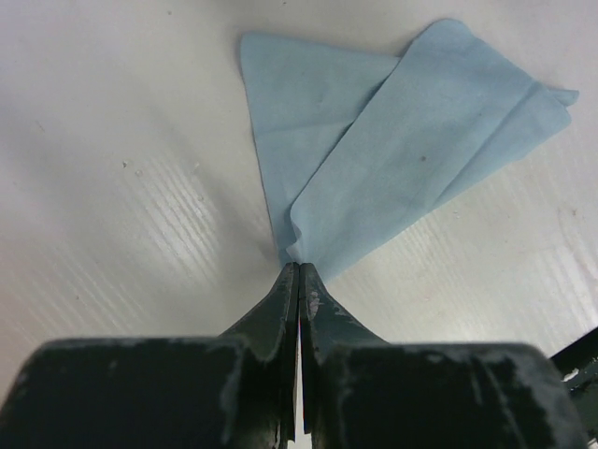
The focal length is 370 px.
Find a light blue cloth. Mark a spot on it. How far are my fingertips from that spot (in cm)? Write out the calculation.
Where the fingertips would meet: pixel (298, 270), depth ≈ 14.9 cm
Light blue cloth: pixel (370, 139), depth ≈ 15.0 cm
Ahead = object depth − fingertip depth = 15.0 − 14.9 = 0.1 cm
Right of the fingertips ≈ 2.9 cm
Down from the fingertips ≈ -5.4 cm
Distance = √(ahead² + right² + down²) = √(0.1² + 2.9² + (-5.4)²) = 6.1 cm
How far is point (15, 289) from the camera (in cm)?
14.4
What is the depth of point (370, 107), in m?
0.147
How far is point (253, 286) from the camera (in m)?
0.157
